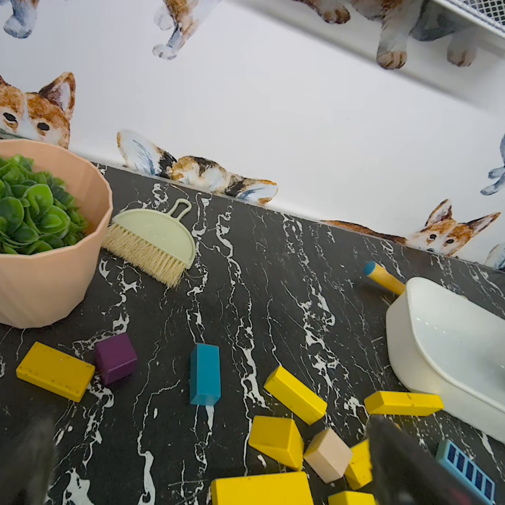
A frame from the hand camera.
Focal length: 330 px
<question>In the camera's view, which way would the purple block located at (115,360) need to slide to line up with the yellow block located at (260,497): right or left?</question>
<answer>Right</answer>
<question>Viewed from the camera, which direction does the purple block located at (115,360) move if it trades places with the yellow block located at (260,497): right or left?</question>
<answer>Right</answer>
